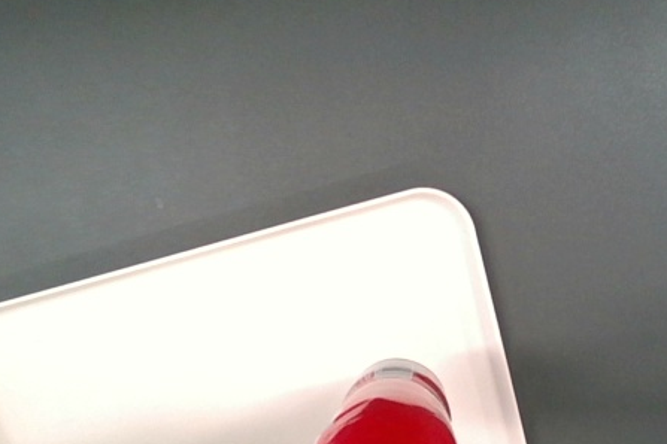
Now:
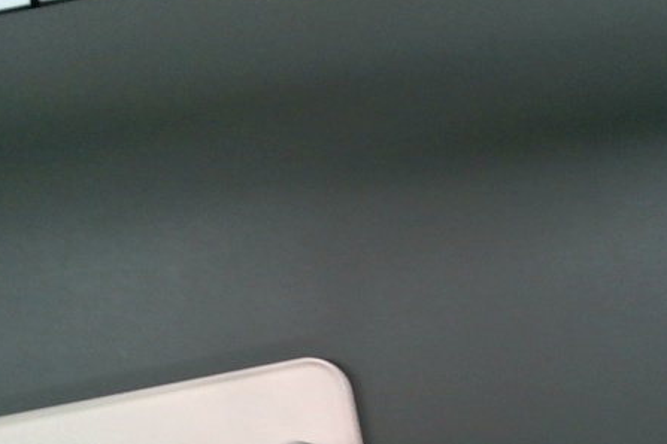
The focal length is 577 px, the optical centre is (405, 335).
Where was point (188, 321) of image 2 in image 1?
[249, 151]
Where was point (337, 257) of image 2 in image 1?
[449, 47]
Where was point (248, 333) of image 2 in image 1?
[332, 162]
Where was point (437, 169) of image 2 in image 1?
out of view
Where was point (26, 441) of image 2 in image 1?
[49, 328]
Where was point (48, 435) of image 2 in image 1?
[77, 318]
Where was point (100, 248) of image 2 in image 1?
[115, 55]
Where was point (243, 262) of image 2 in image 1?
[319, 64]
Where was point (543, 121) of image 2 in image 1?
out of view
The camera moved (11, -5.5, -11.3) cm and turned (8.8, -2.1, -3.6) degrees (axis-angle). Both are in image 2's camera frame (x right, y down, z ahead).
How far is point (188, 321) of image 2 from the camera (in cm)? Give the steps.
Match in image 1: (249, 151)
Lens distortion: small
Corrected for the turn = (249, 151) rotated by (-8.8, 2.1, 3.6) degrees = (285, 238)
Parallax in x = 285 - 188 = 97 px
Pixels from centre = 285 - 405 = -120 px
Depth = (focal length * move right - pixels from centre * move ahead) / parallax = (577 * 11 - (-120) * (-11.3)) / 97 = (6347 - 1356) / 97 = 4991 / 97 = 51.5 cm
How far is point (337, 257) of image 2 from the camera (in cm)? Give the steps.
Match in image 1: (449, 47)
Lens distortion: small
Corrected for the turn = (449, 47) rotated by (-8.8, 2.1, 3.6) degrees = (481, 153)
Parallax in x = 481 - 337 = 144 px
Pixels from centre = 481 - 405 = 76 px
Depth = (focal length * move right - pixels from centre * move ahead) / parallax = (577 * 11 - 76 * (-11.3)) / 144 = (6347 - (-858.8)) / 144 = 7205.8 / 144 = 50.0 cm
